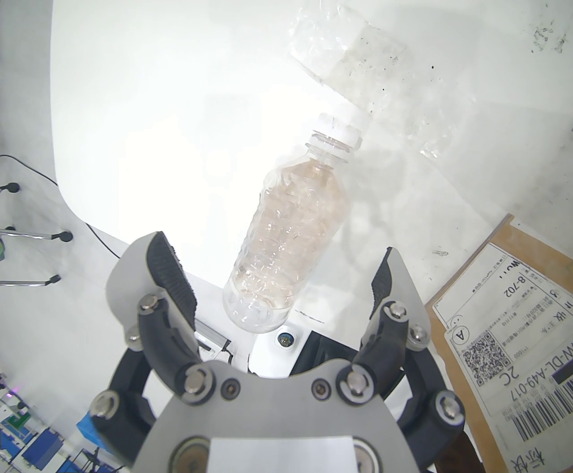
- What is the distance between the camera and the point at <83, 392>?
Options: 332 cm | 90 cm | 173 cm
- 173 cm
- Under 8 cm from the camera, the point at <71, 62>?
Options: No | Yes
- No
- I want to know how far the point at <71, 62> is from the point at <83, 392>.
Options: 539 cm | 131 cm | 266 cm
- 266 cm
